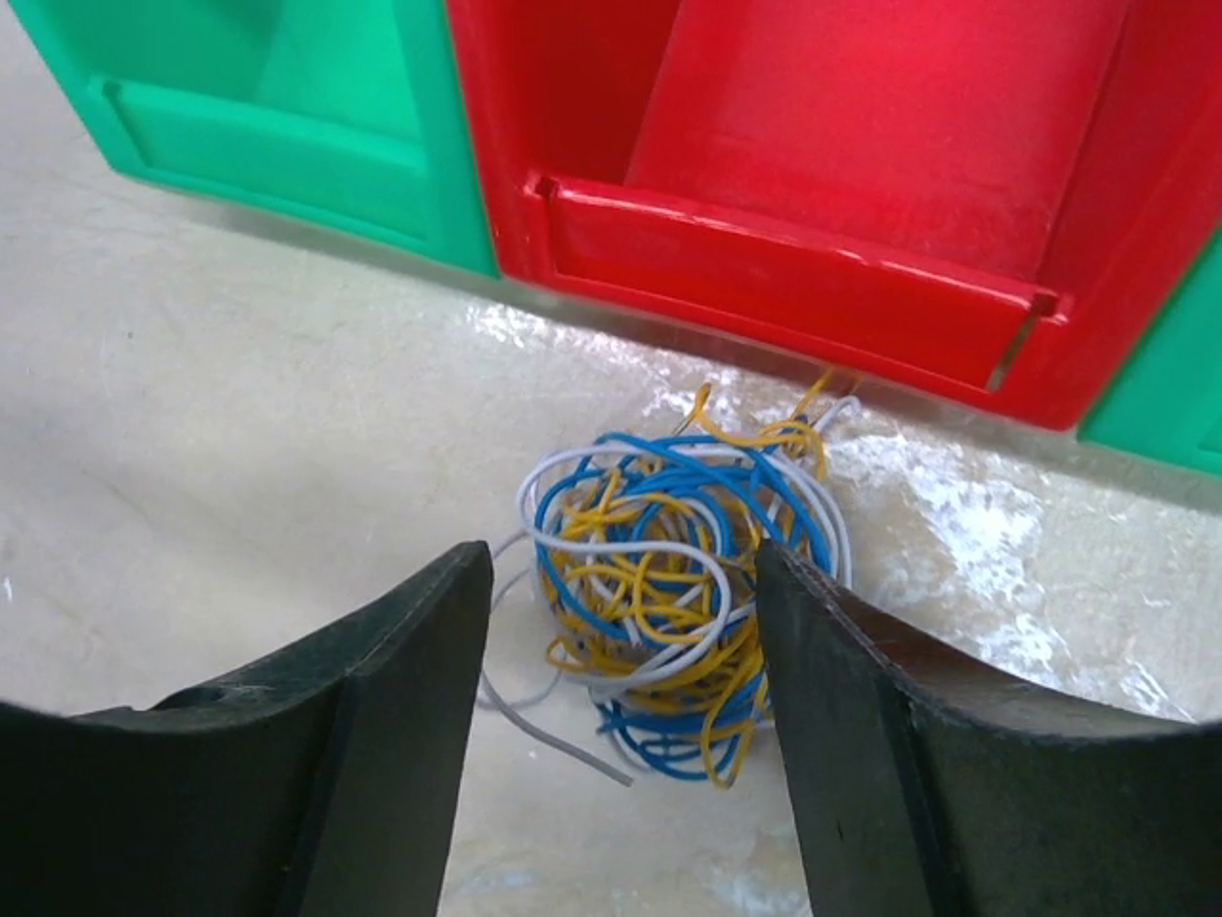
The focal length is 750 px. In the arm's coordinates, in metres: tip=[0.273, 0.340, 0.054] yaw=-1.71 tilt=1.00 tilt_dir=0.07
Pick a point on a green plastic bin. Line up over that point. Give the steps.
Green plastic bin: at (350, 90)
Where the gripper would land: (647, 558)
Gap right in the picture ≈ -0.089 m
Gap up in the picture ≈ 0.132 m
Picture right, in the arm's axes = (cos(yaw), sin(yaw)) = (cos(-1.71), sin(-1.71)) = (-0.139, -0.990)
Picture up, in the arm's axes = (-sin(yaw), cos(yaw)) = (0.990, -0.139)
Move = gap right · picture right + gap up · picture up = -0.089 · (-0.139, -0.990) + 0.132 · (0.990, -0.139) = (0.143, 0.070) m
Target = tip + move = (0.273, 0.340) + (0.143, 0.070) = (0.416, 0.410) m
Distance to move = √(0.143² + 0.070²) = 0.159 m
Lined up to begin with (within 0.02 m)? 0.159 ≥ 0.02, so no
